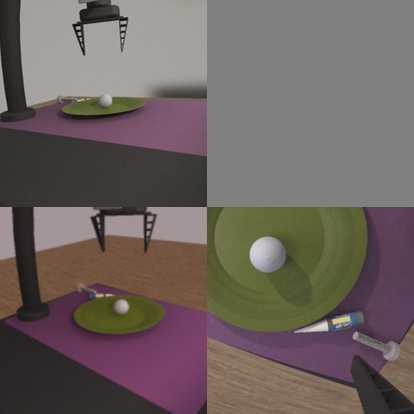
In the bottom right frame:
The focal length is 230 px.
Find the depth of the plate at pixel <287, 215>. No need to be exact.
25 cm
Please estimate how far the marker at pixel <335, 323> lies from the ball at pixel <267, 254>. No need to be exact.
13 cm
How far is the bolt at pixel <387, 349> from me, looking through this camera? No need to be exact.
33 cm
